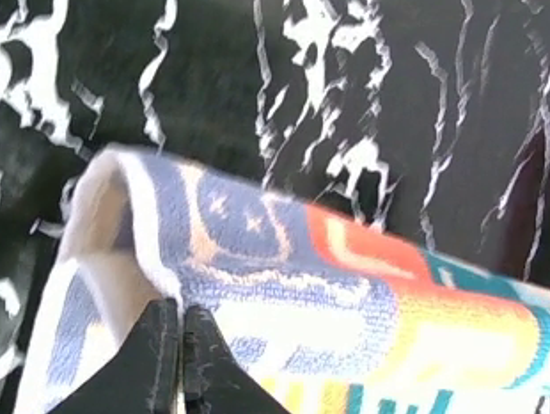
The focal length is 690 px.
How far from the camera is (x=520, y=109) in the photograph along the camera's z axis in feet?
1.078

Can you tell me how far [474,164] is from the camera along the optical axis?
313 mm

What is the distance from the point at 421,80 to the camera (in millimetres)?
288

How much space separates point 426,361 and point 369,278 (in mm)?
27

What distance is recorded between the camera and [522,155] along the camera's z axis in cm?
33.3

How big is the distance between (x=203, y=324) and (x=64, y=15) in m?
0.115

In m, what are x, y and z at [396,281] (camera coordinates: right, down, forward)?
(0.033, 0.021, 0.193)

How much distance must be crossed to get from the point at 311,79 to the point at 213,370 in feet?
0.553

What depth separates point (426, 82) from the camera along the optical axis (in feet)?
0.951

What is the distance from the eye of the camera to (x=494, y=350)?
0.205 metres

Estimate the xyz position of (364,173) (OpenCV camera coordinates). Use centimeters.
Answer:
(3.4, -1.3, 27.4)

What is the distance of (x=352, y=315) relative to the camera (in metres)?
0.176

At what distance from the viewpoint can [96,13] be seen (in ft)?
0.664

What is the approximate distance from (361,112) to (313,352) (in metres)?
0.124

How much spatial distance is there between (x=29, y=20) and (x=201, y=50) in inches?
2.24

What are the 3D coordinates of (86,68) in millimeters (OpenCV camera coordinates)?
(-56, -41, 202)

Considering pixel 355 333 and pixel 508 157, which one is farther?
pixel 508 157

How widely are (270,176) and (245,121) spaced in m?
0.022

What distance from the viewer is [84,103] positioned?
20.3 cm

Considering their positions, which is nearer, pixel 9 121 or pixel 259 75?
pixel 9 121

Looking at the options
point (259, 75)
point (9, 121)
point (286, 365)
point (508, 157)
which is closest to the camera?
point (286, 365)

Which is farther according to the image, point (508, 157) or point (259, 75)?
point (508, 157)

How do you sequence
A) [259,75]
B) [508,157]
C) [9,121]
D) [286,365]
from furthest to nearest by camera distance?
1. [508,157]
2. [259,75]
3. [9,121]
4. [286,365]
